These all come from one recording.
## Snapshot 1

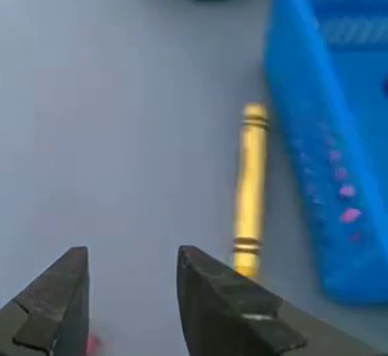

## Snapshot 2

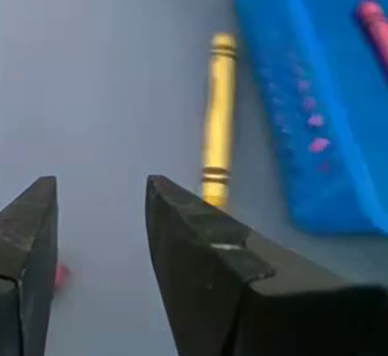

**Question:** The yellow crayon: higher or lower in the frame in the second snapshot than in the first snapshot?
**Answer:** higher

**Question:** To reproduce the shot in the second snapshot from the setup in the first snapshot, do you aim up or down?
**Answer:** down

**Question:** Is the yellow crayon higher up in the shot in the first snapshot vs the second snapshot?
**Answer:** no

